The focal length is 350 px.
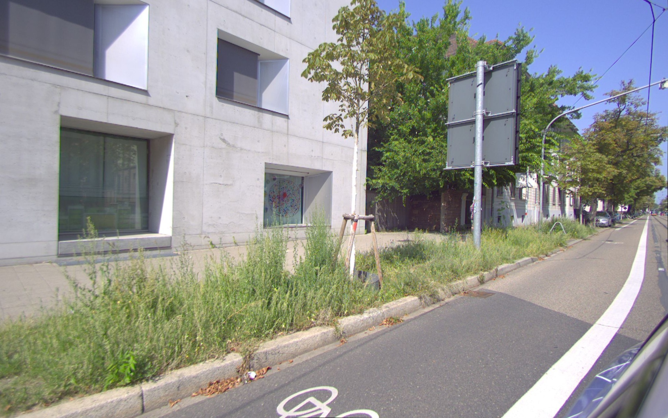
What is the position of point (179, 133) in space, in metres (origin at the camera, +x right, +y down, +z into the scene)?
(-4.06, -1.87, 9.36)

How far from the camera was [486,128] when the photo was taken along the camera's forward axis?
11.4 metres

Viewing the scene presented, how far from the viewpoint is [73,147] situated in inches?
354

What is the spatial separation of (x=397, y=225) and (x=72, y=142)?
1426cm

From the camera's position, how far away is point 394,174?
16595 millimetres

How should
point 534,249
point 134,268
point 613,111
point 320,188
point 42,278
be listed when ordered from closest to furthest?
point 42,278, point 134,268, point 534,249, point 320,188, point 613,111

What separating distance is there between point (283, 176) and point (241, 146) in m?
2.37

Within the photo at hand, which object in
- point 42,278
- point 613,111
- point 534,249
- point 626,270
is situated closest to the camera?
point 42,278

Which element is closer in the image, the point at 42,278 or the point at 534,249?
the point at 42,278

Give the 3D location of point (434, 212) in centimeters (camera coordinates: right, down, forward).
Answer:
(560, 37, 1841)

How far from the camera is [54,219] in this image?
7467 millimetres

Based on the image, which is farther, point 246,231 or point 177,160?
point 246,231

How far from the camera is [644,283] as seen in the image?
7080mm

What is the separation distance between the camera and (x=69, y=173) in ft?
29.3

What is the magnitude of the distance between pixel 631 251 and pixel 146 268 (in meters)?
16.4

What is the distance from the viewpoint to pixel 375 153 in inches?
748

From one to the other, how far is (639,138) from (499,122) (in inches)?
976

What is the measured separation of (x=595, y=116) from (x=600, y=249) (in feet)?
73.7

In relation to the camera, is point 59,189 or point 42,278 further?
point 59,189

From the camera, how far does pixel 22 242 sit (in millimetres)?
7093

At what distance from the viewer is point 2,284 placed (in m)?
5.64

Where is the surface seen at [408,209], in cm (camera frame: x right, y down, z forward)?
(438, 25, 1922)

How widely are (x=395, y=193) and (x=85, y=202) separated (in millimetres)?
12151
